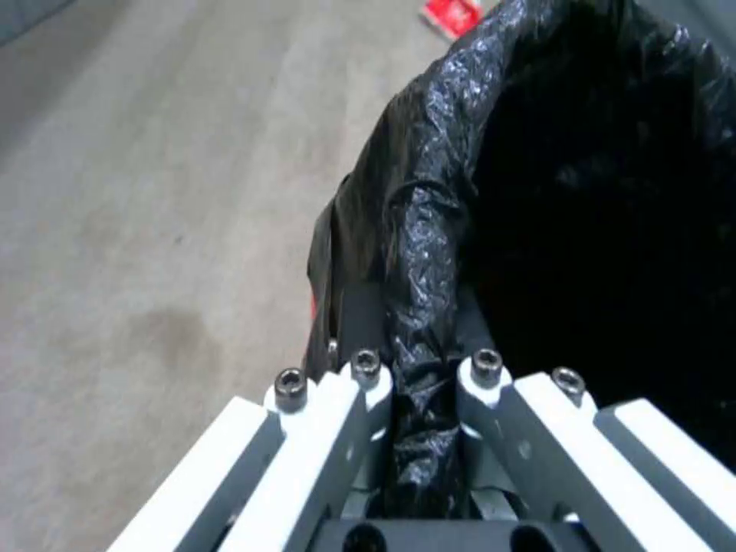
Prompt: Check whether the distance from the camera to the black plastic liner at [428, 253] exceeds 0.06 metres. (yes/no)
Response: Yes.

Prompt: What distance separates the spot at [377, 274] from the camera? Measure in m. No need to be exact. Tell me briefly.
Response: Roughly 0.12 metres from the viewpoint.

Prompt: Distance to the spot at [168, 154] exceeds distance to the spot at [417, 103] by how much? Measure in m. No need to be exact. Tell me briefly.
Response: By about 0.44 metres.

